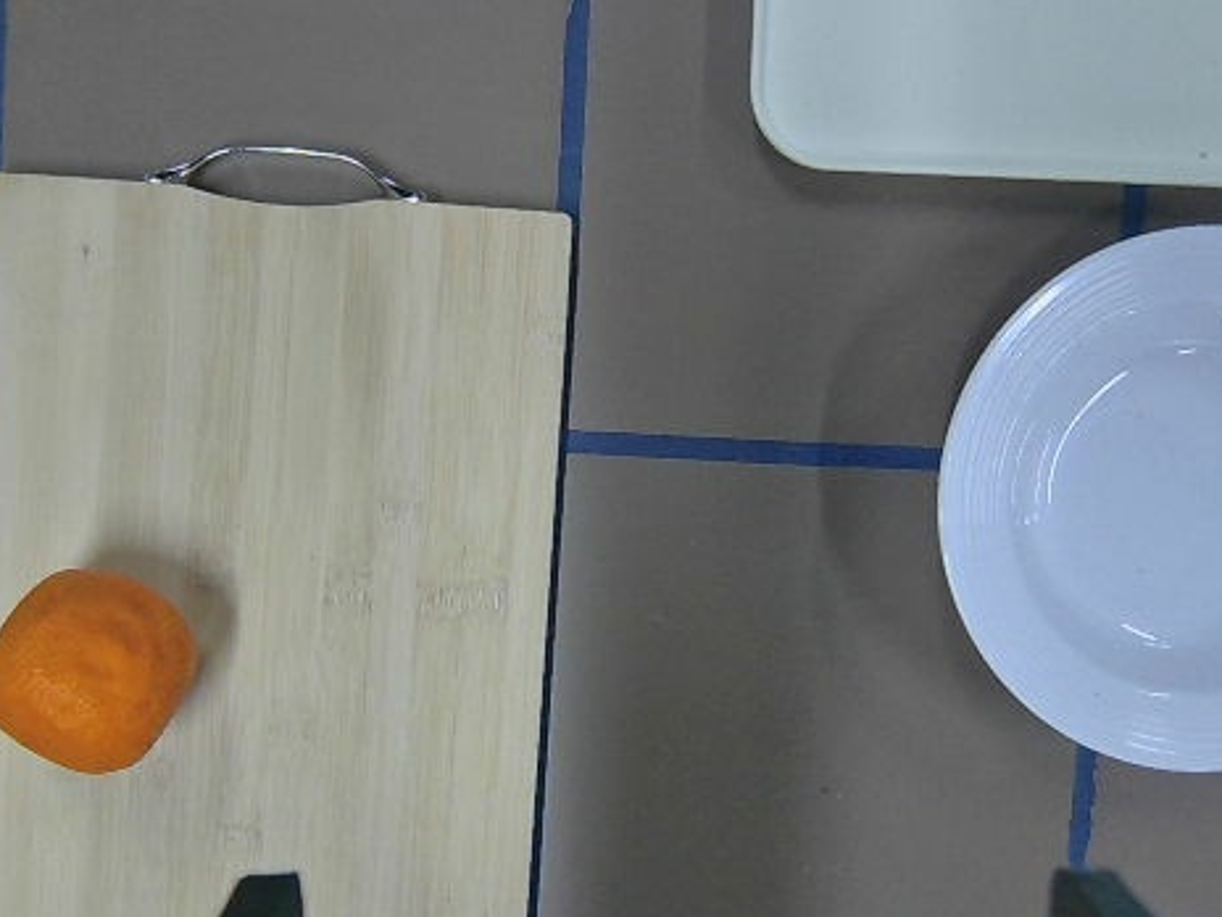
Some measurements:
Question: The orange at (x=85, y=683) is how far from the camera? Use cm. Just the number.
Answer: 44.3

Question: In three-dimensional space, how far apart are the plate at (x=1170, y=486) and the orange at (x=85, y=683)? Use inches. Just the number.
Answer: 17.5

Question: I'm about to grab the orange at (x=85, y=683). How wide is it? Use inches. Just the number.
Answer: 2.7

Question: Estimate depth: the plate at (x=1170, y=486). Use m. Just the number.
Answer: 0.523

